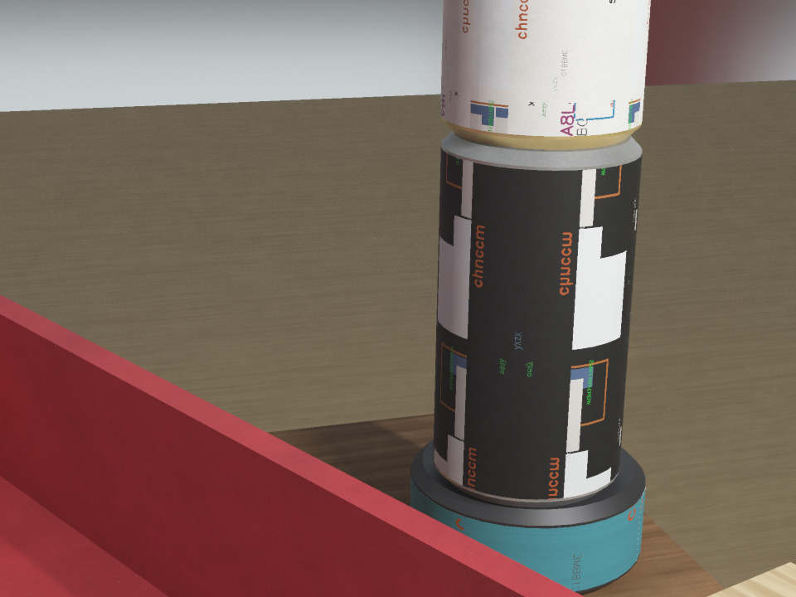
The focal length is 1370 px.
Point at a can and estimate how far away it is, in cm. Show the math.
Position in the image: (533, 318)
Edges: (531, 507), (541, 149)
Size in the image = sqrt((541 - 531)^2 + (507 - 149)^2) = 358 px
Real size ≈ 12.1 cm
Depth = focal length * real size / size in the image = 1370 * 12.1 / 358 = 46.3 cm
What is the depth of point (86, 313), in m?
2.67
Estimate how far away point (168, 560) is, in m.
0.46
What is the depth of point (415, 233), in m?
3.25
